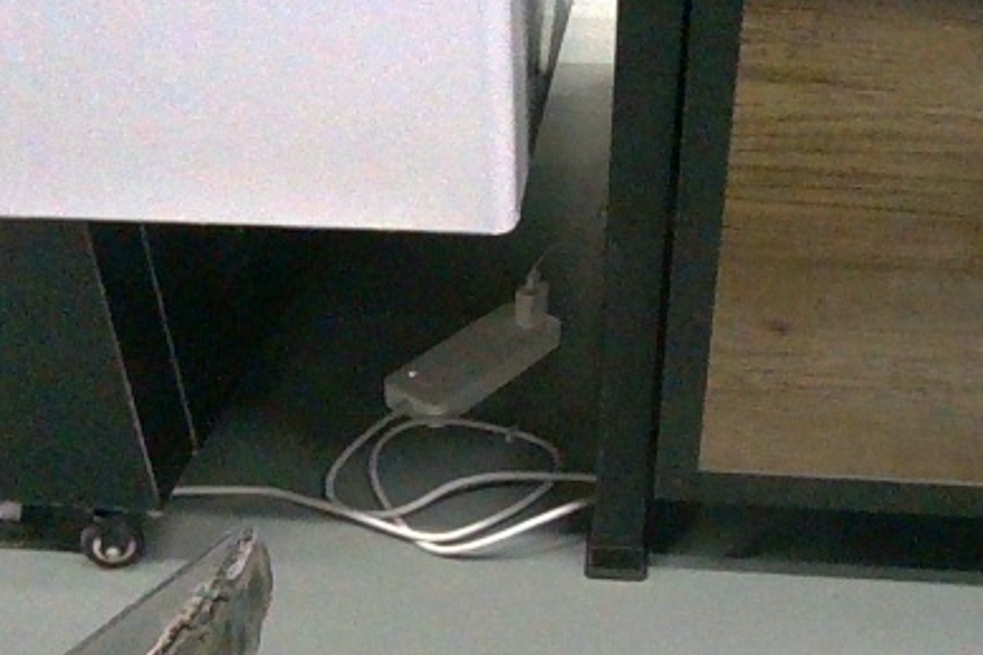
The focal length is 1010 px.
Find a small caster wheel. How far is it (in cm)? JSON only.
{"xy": [114, 542], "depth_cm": 87.1}
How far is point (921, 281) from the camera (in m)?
0.702
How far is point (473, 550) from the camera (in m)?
0.890
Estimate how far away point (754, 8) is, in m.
0.611
